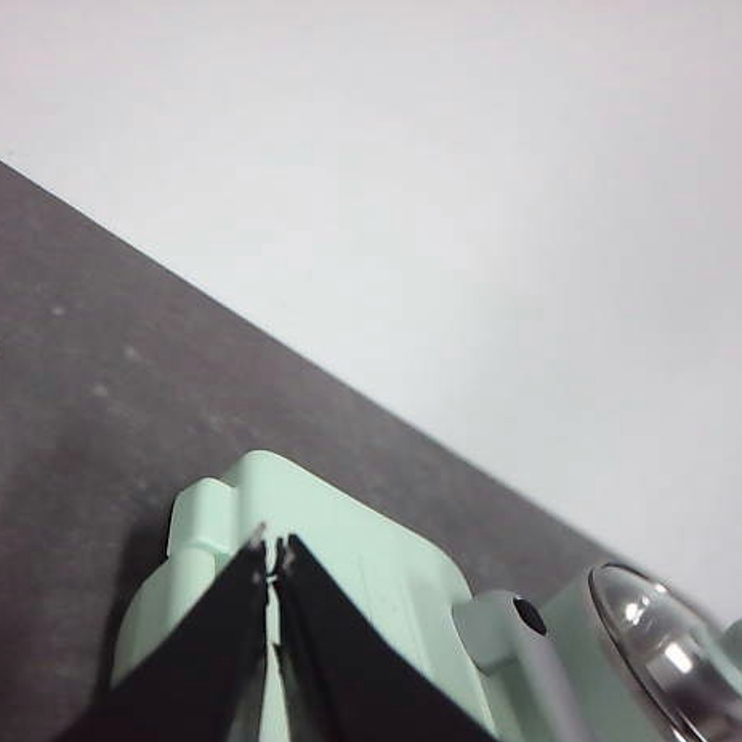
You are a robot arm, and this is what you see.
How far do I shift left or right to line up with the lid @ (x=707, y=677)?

Right by 22.2 centimeters.

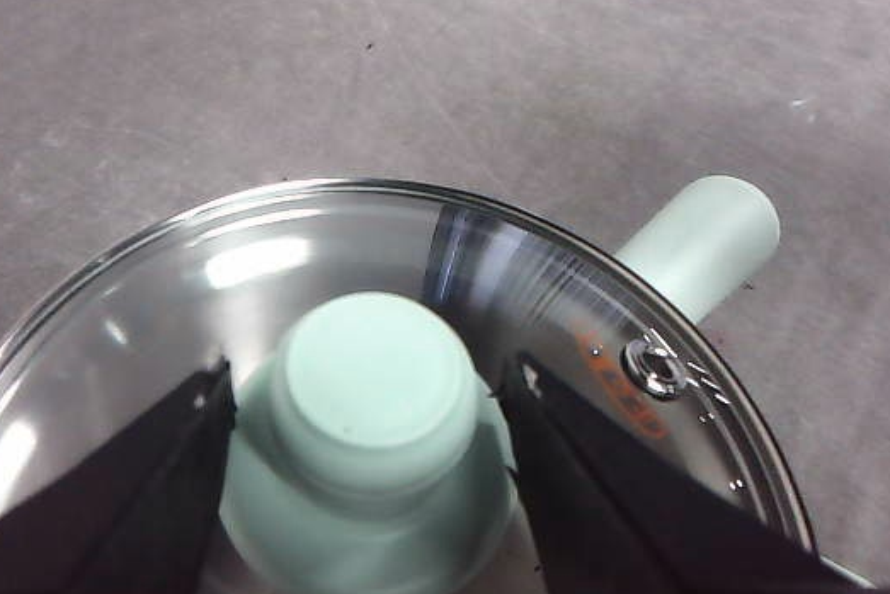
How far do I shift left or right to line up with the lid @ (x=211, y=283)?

Left by 3.7 centimeters.

